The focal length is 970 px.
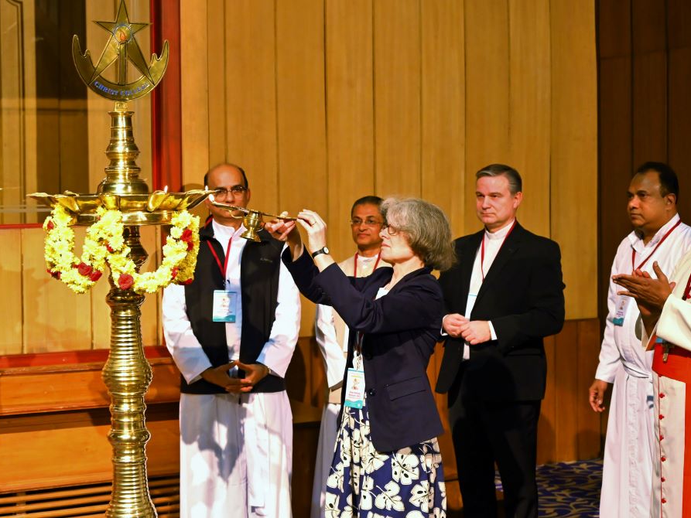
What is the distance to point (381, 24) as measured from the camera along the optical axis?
5.47 meters

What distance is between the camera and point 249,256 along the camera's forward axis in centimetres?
420

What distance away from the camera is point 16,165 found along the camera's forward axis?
4787mm

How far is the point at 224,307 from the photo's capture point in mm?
4115

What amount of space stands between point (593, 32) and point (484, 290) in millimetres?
2552

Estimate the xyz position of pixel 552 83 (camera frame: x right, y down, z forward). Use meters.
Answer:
(1.28, -1.08, 5.99)

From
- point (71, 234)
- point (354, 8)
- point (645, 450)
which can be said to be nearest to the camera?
point (71, 234)

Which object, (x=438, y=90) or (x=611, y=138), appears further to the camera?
(x=611, y=138)

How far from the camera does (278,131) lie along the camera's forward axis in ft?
17.0

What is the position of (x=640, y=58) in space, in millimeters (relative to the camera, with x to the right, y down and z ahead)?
(2140, -1458, 7032)

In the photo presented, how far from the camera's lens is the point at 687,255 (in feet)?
12.5

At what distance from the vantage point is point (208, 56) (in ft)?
16.4

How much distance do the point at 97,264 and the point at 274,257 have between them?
153cm

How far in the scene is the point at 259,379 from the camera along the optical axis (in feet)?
13.4

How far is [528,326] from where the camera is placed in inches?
164

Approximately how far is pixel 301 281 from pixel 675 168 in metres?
4.22

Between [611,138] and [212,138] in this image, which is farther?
[611,138]

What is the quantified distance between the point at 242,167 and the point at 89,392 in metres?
1.45

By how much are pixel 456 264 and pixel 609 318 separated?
793mm

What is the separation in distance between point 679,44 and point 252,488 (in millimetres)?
4559

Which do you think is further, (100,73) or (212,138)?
(212,138)

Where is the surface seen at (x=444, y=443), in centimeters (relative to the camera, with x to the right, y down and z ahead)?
(57, 106, 556)

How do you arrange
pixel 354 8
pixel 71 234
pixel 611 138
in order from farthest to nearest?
pixel 611 138 > pixel 354 8 > pixel 71 234
